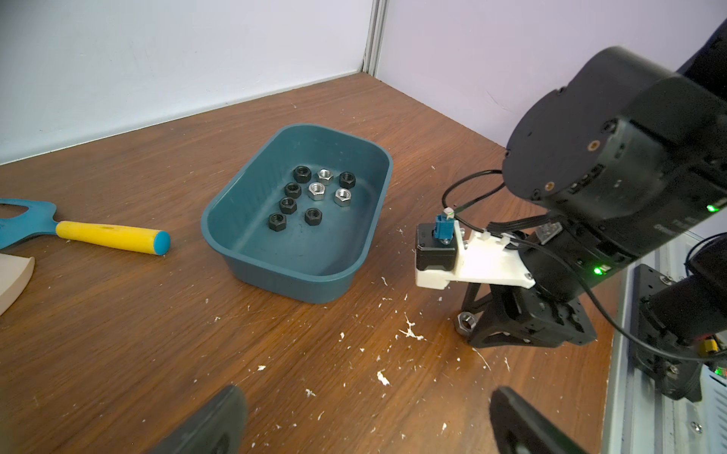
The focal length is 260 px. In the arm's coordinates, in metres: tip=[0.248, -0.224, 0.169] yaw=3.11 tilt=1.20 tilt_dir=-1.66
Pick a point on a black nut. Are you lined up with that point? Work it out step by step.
Black nut: pixel (314, 215)
Spot straight below the gripper: (335, 446)
Gap right in the picture ≈ -0.048 m
Gap up in the picture ≈ 0.241 m
Picture right, in the arm's axes = (cos(yaw), sin(yaw)) = (cos(3.11), sin(3.11)) = (-1.000, 0.032)
Picture up, in the arm's axes = (-sin(yaw), cos(yaw)) = (-0.032, -1.000)
Move = gap right × picture right + gap up × picture up = -0.048 × (-1.000, 0.032) + 0.241 × (-0.032, -1.000) = (0.040, -0.243) m
Target = tip + move = (0.248, -0.224) + (0.040, -0.243) = (0.288, -0.467) m
Length of the move = √(0.040² + (-0.243)²) = 0.246 m
Lined up (within 0.02 m)? 0.246 ≥ 0.02, so no
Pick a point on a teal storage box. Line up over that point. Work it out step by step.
Teal storage box: pixel (301, 262)
Spot straight below the gripper: (335, 446)
Gap right in the picture ≈ -0.053 m
Gap up in the picture ≈ 0.165 m
Picture right, in the arm's axes = (cos(yaw), sin(yaw)) = (cos(3.11), sin(3.11)) = (-1.000, 0.032)
Picture up, in the arm's axes = (-sin(yaw), cos(yaw)) = (-0.032, -1.000)
Move = gap right × picture right + gap up × picture up = -0.053 × (-1.000, 0.032) + 0.165 × (-0.032, -1.000) = (0.048, -0.167) m
Target = tip + move = (0.248, -0.224) + (0.048, -0.167) = (0.296, -0.391) m
Length of the move = √(0.048² + (-0.167)²) = 0.174 m
Lined up before moving (within 0.02 m)? 0.174 ≥ 0.02, so no
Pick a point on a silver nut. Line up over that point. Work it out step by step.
Silver nut: pixel (342, 197)
Spot straight below the gripper: (335, 446)
Gap right in the picture ≈ -0.012 m (measured parallel to the ground, though from here the point appears right of the landing spot)
Gap up in the picture ≈ 0.273 m
Picture right, in the arm's axes = (cos(yaw), sin(yaw)) = (cos(3.11), sin(3.11)) = (-1.000, 0.032)
Picture up, in the arm's axes = (-sin(yaw), cos(yaw)) = (-0.032, -1.000)
Move = gap right × picture right + gap up × picture up = -0.012 × (-1.000, 0.032) + 0.273 × (-0.032, -1.000) = (0.003, -0.273) m
Target = tip + move = (0.248, -0.224) + (0.003, -0.273) = (0.251, -0.497) m
Length of the move = √(0.003² + (-0.273)²) = 0.273 m
Lined up before moving (within 0.02 m)? 0.273 ≥ 0.02, so no
